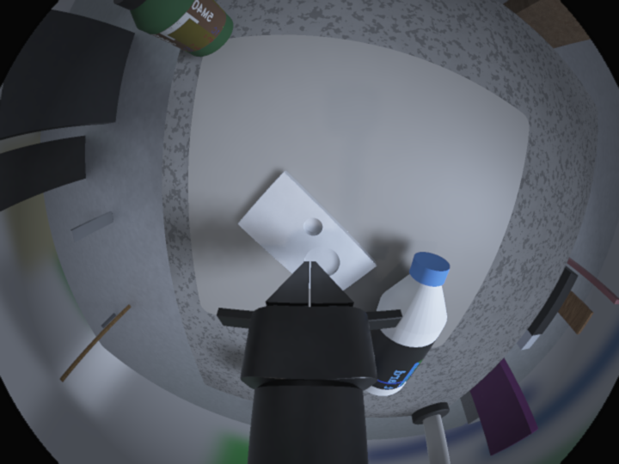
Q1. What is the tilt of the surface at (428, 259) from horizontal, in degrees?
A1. 90°

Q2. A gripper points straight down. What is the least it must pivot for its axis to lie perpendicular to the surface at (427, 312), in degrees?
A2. 31°

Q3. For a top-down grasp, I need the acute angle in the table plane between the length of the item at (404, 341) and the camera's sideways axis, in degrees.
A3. 86°

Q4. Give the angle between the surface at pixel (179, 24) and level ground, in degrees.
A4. 90°

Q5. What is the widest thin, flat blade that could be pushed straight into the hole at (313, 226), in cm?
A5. 1.5 cm

